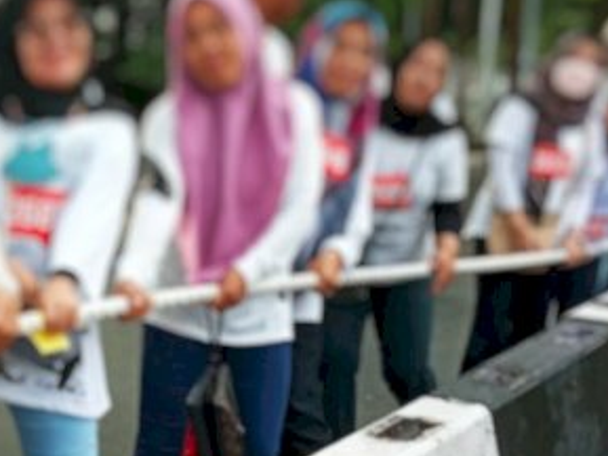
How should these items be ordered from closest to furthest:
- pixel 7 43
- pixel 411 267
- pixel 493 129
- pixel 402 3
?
pixel 7 43 → pixel 411 267 → pixel 493 129 → pixel 402 3

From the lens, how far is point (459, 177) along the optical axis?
4.26 m

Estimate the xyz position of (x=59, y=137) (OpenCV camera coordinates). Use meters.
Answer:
(-0.49, -0.18, 2.54)

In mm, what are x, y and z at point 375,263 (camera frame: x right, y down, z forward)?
(244, 122, 4280)

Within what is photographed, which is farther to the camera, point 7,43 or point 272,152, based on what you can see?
point 272,152

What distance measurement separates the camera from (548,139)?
4.86 meters

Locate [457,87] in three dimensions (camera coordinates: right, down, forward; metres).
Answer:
(2.75, -2.52, 22.33)

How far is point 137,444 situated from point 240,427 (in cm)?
27

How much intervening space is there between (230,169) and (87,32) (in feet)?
1.70

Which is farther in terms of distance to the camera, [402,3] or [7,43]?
[402,3]

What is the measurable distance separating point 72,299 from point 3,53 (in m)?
0.54

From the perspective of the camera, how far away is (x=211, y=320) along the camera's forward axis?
3085 millimetres

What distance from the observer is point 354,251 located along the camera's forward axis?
3.58 m

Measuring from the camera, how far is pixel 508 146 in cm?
488

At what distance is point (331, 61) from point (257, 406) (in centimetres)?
108

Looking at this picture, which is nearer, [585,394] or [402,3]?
[585,394]

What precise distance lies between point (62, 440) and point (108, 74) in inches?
562

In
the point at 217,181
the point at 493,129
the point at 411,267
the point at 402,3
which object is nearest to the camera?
the point at 217,181

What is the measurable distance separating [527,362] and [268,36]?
1095 mm

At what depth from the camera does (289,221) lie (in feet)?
10.1

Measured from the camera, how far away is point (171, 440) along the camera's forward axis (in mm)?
3007

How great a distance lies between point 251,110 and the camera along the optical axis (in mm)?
2974

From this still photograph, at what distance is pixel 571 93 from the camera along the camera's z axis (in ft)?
15.9
